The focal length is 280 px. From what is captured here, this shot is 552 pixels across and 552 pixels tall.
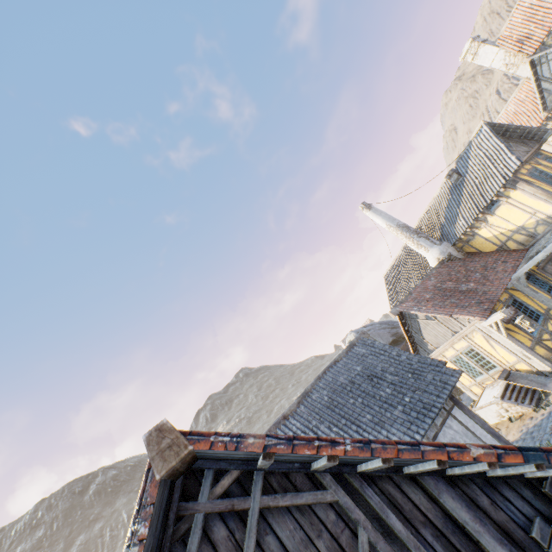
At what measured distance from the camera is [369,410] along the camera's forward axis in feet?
28.2

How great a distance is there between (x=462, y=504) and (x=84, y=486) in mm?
112039

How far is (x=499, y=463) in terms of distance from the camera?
2.36 metres

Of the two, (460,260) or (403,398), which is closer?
(403,398)

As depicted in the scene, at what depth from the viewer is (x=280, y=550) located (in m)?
2.28

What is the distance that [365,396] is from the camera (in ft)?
29.9

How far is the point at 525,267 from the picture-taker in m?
12.3

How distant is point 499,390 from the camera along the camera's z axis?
11.3 meters

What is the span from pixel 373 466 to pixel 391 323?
884 inches

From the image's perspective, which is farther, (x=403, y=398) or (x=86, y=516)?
(x=86, y=516)

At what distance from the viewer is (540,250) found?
14.1 m

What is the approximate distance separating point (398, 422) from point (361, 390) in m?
1.60

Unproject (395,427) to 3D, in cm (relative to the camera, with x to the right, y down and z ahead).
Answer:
(339, 430, 784)

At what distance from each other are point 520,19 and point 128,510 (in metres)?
105

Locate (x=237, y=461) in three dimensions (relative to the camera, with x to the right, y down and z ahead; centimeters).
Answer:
(-36, 175, 260)

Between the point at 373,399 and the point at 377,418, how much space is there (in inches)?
28.0

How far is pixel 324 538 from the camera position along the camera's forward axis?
236 cm

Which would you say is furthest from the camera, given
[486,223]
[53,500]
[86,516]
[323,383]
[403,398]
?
[53,500]

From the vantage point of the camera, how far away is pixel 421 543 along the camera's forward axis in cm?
241

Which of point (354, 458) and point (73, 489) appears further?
point (73, 489)

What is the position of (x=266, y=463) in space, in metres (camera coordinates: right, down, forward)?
(-0.07, 1.54, 2.26)

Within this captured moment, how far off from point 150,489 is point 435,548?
2.47 meters

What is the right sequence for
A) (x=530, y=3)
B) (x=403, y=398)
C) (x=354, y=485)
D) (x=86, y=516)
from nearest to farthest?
(x=354, y=485)
(x=403, y=398)
(x=530, y=3)
(x=86, y=516)
